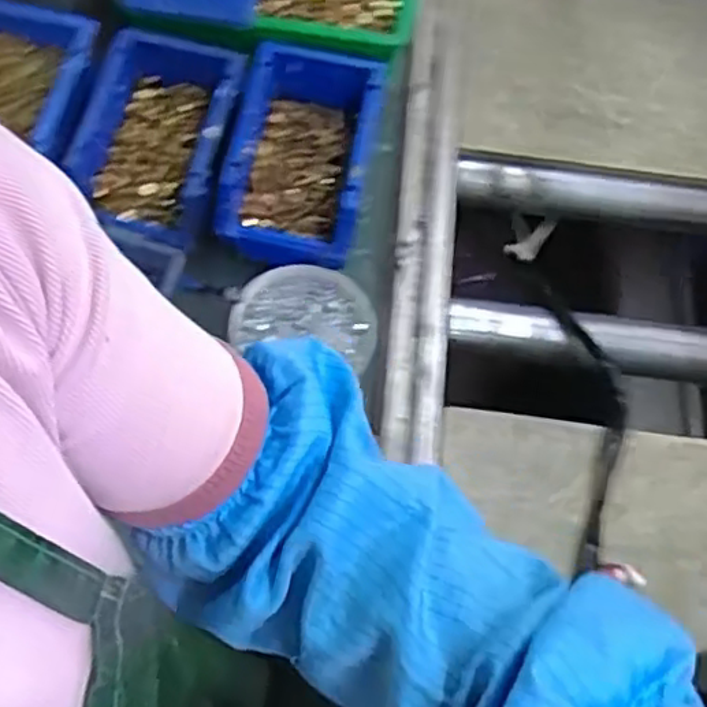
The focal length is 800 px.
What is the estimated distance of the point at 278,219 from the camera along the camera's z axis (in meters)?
0.628

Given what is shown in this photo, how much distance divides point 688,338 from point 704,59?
297 mm

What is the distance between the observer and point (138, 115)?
62.4cm

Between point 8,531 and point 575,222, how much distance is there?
640 mm

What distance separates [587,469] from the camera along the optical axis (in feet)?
1.998

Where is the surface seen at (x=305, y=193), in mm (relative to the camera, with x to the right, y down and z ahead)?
(-38, -128, 629)

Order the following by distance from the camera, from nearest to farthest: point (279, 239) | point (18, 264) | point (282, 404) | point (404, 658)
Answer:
point (18, 264) < point (404, 658) < point (282, 404) < point (279, 239)

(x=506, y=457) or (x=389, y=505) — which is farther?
(x=506, y=457)

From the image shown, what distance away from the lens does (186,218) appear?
599 mm

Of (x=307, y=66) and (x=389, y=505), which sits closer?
(x=389, y=505)

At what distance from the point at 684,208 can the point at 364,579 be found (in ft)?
1.917

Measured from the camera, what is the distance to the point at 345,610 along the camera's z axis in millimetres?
298

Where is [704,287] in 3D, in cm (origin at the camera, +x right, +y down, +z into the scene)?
(37.3, -7.1, 87.9)

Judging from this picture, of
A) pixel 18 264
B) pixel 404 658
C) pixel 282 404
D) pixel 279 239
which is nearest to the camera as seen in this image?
pixel 18 264

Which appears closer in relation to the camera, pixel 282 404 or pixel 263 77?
pixel 282 404

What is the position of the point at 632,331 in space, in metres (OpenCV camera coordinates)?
(0.233, -0.019, 0.689)

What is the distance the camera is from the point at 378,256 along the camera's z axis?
0.671 meters

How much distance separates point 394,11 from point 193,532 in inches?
20.26

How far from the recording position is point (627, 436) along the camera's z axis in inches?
24.52

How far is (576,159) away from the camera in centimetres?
72.8

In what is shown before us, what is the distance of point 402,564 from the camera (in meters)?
0.294

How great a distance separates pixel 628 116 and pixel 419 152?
20.8 centimetres

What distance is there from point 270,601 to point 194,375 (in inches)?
3.51
